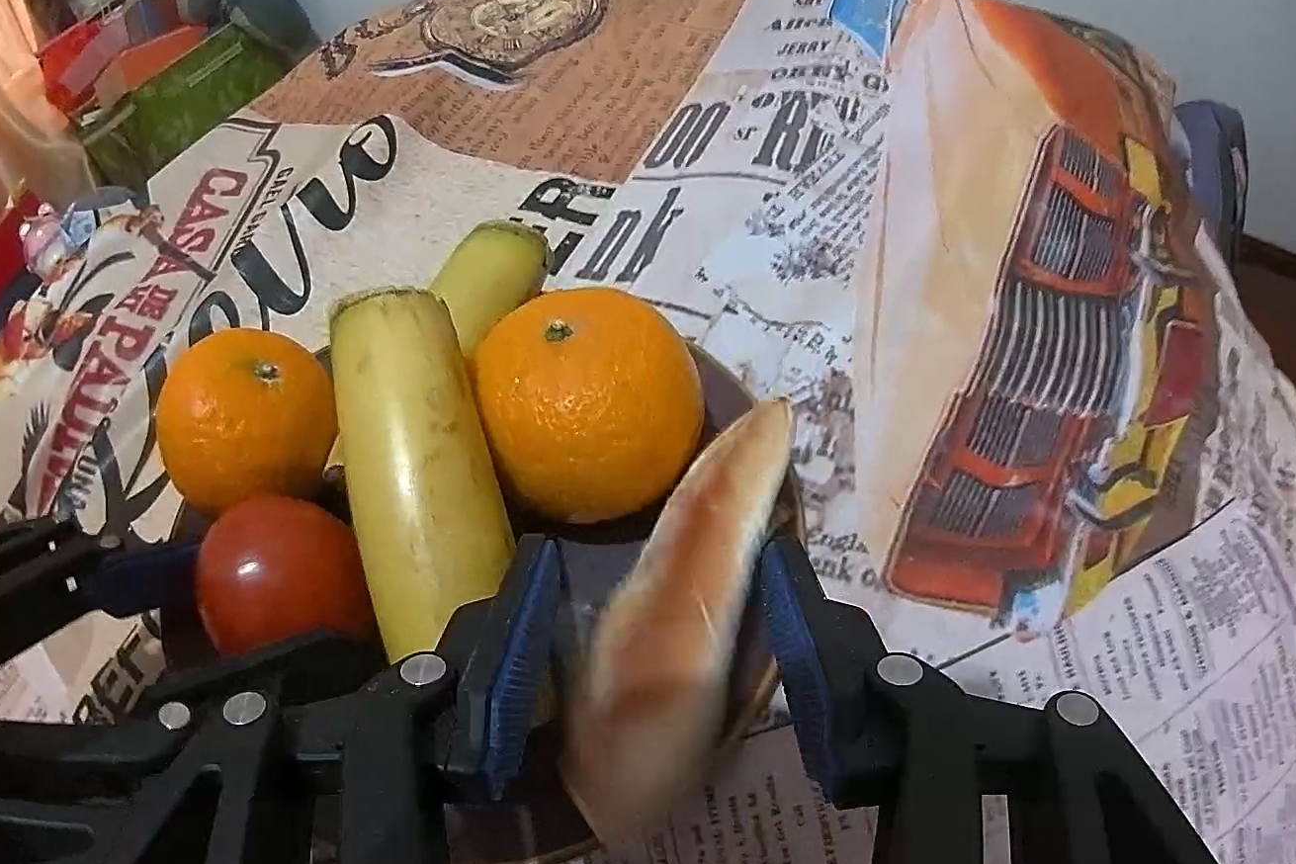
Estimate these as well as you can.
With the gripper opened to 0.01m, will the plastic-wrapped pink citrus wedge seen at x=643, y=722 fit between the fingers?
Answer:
nope
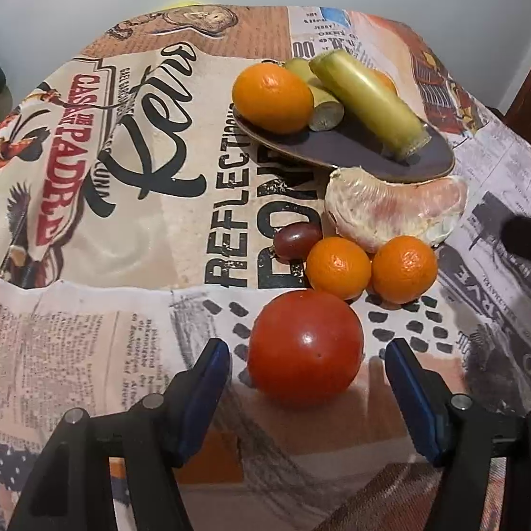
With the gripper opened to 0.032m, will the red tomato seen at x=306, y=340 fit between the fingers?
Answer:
nope
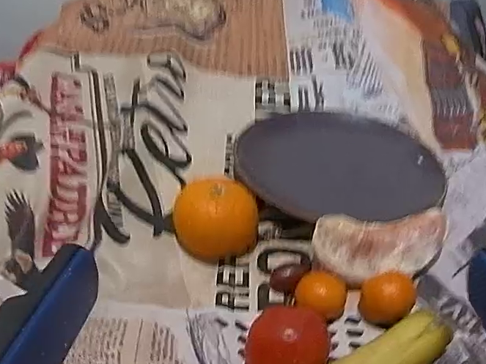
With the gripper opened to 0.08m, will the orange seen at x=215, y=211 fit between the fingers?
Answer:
yep
